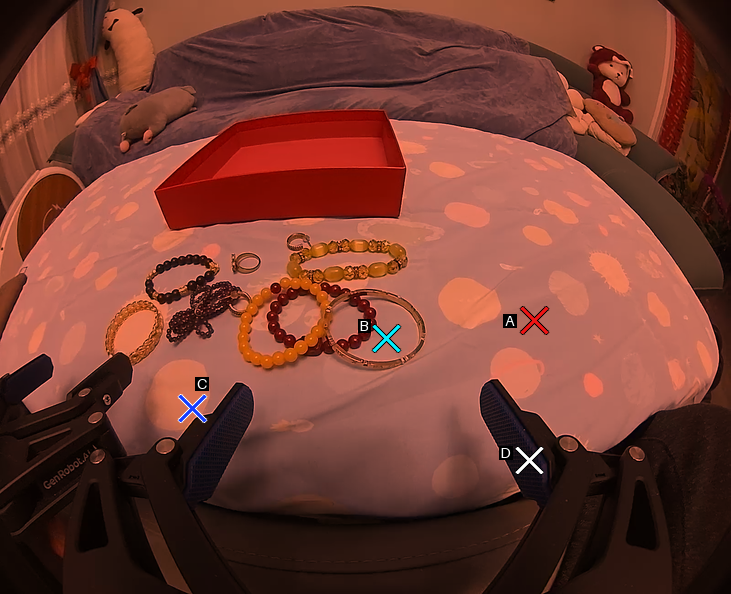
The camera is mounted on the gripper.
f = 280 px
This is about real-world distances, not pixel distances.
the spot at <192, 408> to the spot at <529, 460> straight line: 0.165 meters
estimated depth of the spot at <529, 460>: 0.066 meters
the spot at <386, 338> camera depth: 0.169 meters
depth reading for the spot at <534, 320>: 0.178 meters
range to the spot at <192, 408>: 0.134 meters
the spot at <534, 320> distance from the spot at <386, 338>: 0.109 meters
